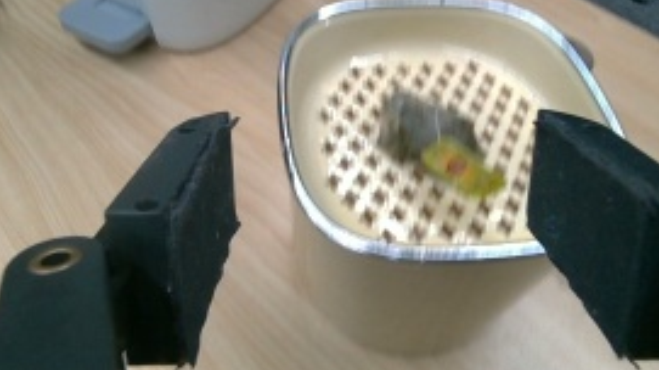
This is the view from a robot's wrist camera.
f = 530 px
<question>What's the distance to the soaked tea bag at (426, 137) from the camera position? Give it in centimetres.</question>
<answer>approx. 23.9 cm</answer>
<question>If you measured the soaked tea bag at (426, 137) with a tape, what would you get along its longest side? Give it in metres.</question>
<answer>approx. 0.060 m</answer>
